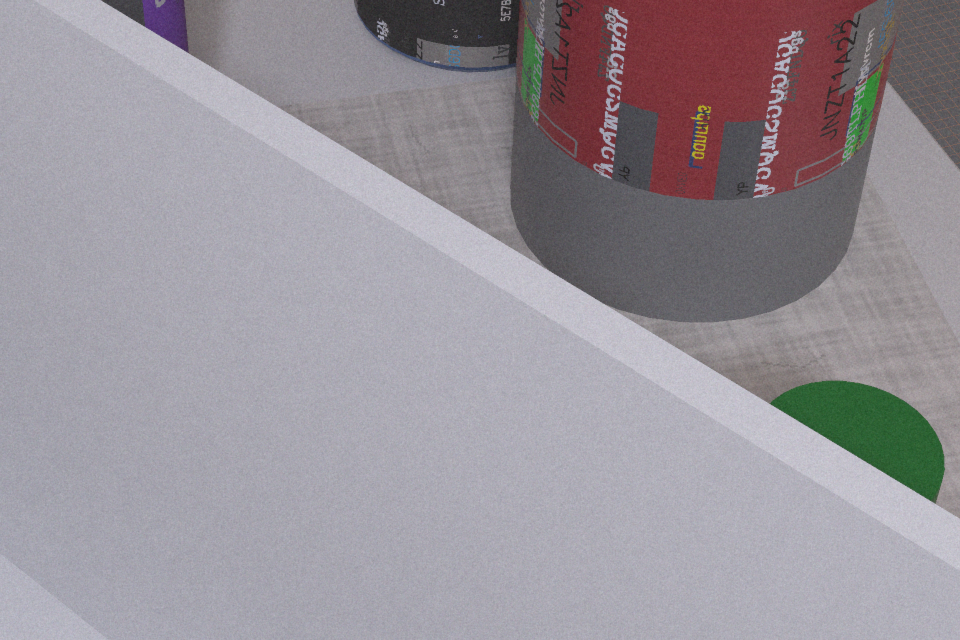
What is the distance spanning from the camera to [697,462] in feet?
0.85

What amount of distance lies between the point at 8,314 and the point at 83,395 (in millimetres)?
20

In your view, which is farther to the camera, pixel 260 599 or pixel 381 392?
pixel 260 599

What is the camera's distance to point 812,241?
1.627 ft

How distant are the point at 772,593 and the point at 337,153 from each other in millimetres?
83

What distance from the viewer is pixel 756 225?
481 mm

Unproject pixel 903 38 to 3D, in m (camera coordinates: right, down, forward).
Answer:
(0.357, -0.237, 1.758)

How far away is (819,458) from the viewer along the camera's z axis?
0.817 ft

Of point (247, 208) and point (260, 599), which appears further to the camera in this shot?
point (260, 599)

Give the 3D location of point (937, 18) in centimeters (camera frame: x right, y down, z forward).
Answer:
(39.0, -25.7, 177.9)

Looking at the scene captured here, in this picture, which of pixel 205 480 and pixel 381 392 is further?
pixel 205 480

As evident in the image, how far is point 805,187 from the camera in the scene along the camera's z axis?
0.48m

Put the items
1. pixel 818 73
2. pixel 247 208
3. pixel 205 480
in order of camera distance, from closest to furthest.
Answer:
pixel 247 208 → pixel 205 480 → pixel 818 73

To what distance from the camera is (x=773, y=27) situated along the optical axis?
439mm

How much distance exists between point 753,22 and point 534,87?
0.07 metres

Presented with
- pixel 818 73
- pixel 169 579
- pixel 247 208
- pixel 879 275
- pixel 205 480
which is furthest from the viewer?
pixel 879 275

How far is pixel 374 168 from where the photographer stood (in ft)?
0.93

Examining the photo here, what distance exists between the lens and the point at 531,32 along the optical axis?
1.566 feet

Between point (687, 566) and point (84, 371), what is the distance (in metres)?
0.14

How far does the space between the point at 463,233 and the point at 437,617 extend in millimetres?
79

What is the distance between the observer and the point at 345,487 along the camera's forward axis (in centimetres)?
32.5

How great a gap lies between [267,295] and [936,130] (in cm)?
143.2

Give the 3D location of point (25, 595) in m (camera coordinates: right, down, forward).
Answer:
(-0.095, 0.058, 0.437)
